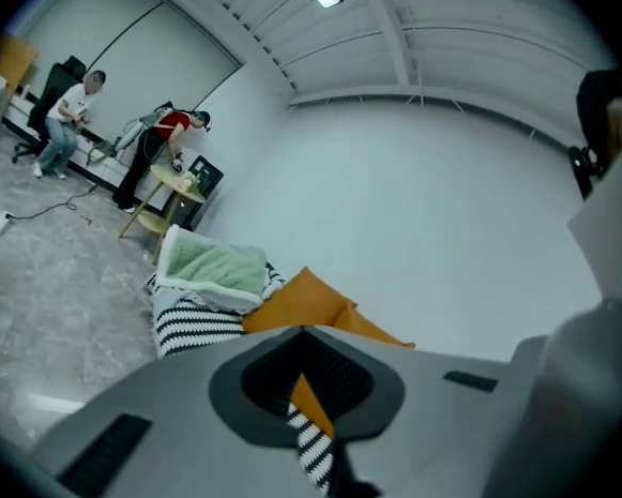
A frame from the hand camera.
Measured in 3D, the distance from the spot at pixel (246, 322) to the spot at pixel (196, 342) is 26.2 cm.
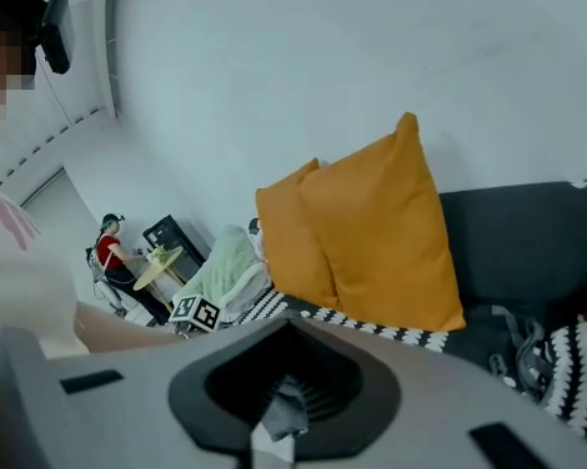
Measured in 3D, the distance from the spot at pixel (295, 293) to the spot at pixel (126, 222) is 226.6 cm.
